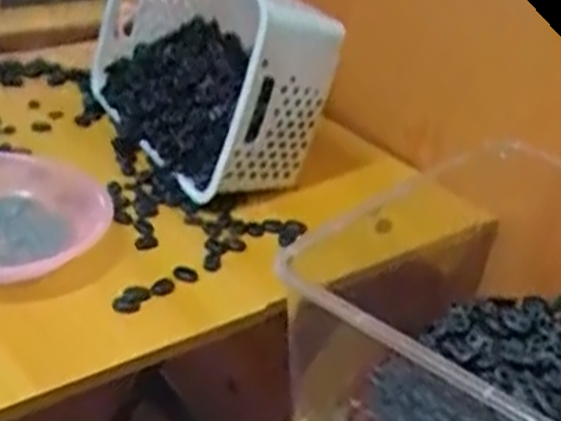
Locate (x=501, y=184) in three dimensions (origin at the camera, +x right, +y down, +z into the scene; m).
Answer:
(0.208, -0.025, 0.838)

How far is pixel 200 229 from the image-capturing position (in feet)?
2.63

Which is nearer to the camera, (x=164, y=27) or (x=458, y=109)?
(x=164, y=27)

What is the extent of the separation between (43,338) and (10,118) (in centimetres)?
30.6

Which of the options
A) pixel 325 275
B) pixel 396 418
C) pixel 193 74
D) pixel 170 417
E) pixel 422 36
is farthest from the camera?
pixel 170 417

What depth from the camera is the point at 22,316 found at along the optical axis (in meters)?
0.69

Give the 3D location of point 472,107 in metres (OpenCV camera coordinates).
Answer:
(0.261, -0.140, 1.206)

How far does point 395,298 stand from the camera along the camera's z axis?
838 millimetres

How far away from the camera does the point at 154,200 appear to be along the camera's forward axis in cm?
83.0

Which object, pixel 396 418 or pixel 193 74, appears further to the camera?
pixel 193 74

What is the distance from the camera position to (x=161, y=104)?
0.92 meters

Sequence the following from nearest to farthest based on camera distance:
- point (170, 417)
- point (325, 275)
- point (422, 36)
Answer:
point (325, 275)
point (422, 36)
point (170, 417)

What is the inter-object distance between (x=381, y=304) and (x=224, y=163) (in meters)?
0.20

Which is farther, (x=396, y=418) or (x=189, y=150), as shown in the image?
(x=189, y=150)

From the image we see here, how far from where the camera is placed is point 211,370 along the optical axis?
1.33 metres

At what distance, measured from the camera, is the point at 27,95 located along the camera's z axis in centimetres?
99.0

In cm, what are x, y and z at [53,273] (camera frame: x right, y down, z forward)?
(-18.7, 5.2, 71.3)

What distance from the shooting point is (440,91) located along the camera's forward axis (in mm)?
1187

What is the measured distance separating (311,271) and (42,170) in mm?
270

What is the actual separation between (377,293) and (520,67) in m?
0.49

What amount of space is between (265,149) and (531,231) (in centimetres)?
26.7

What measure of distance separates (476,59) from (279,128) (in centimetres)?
45.0

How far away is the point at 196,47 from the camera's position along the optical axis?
955 mm
